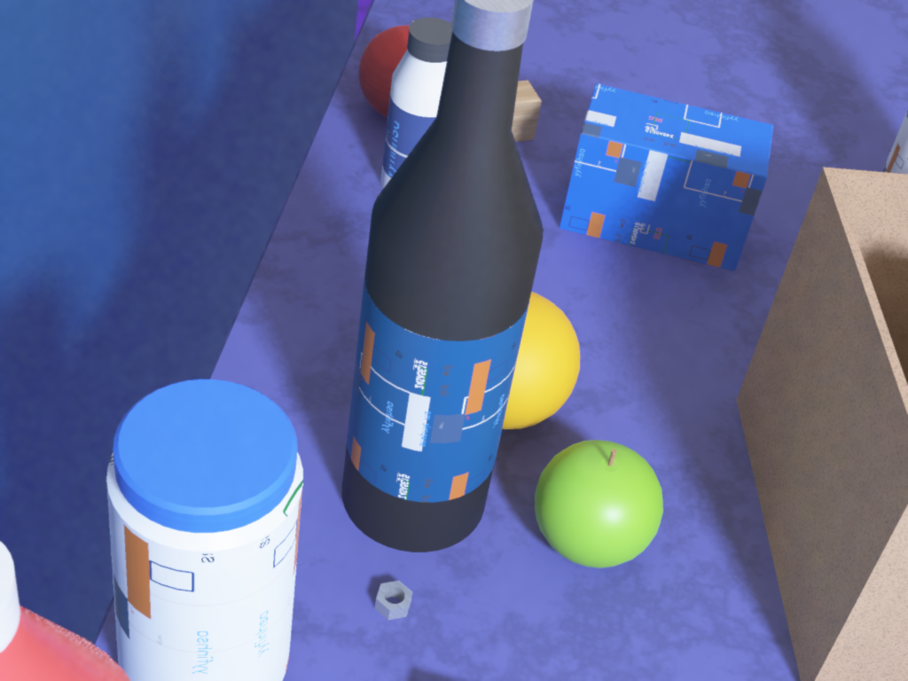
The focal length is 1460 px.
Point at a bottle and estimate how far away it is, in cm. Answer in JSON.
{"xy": [445, 301], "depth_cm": 62.1}
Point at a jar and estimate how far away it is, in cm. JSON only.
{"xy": [204, 534], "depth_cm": 56.1}
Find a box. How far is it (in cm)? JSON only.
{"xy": [667, 176], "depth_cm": 89.7}
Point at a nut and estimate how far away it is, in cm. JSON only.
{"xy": [396, 592], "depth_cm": 71.6}
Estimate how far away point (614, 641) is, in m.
0.716
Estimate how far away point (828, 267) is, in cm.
71.5
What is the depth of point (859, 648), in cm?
67.6
